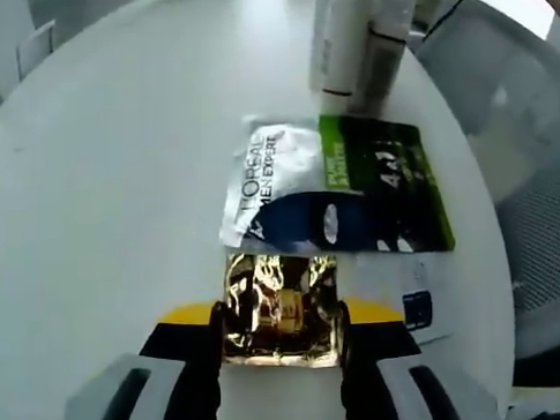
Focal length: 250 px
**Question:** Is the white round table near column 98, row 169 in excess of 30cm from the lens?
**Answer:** no

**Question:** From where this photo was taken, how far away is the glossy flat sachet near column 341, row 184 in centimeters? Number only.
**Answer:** 16.2

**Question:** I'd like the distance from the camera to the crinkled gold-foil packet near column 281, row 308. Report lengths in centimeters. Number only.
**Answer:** 12.3

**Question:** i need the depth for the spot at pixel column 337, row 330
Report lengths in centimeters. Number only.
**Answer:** 11.0

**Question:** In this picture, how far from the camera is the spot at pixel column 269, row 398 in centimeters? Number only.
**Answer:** 10.1

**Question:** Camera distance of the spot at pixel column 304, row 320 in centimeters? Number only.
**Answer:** 11.9

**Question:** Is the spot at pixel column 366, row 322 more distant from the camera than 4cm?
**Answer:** yes

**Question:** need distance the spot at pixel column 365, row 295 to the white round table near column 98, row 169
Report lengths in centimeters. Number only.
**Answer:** 23.3

